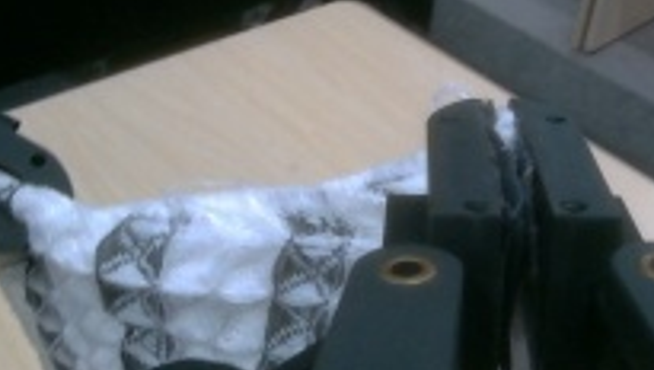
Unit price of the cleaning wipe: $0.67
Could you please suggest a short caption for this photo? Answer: Robot gripper handling patterned fabric
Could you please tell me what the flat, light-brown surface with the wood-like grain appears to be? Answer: It appears to be a wooden or wood-look tabletop.
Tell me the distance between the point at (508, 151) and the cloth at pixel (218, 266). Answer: 43mm
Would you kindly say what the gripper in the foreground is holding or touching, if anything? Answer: The gripper is pinching a piece of white fabric with a dark geometric pattern.
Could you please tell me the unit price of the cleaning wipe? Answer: $0.67
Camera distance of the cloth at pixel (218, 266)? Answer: 100mm
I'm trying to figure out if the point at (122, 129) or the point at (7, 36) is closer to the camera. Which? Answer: The point at (122, 129)
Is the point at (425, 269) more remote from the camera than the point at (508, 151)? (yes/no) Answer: No
